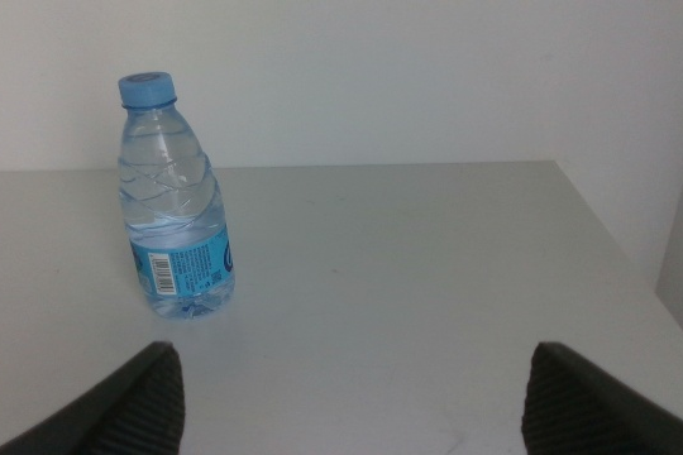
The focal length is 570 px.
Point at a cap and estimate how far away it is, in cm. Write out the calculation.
Location: (144, 87)
Edges: (120, 94), (172, 86)
Size in the image = √((172 − 120)² + (94 − 86)²) = 53 px
Real size ≈ 3.1 cm
Distance = focal length × real size / size in the image = 570 × 3.1 / 53 = 33.3 cm
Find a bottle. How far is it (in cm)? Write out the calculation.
Location: (172, 209)
Edges: (145, 73), (194, 317)
Size in the image = √((194 − 145)² + (317 − 73)²) = 249 px
Real size ≈ 16.8 cm
Distance = focal length × real size / size in the image = 570 × 16.8 / 249 = 38.5 cm
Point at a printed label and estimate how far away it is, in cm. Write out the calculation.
Location: (181, 272)
Edges: (138, 273), (230, 258)
Size in the image = √((230 − 138)² + (273 − 258)²) = 93 px
Real size ≈ 6.3 cm
Distance = focal length × real size / size in the image = 570 × 6.3 / 93 = 38.6 cm
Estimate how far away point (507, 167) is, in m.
0.630
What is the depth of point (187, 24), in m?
0.560
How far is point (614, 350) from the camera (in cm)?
35.7
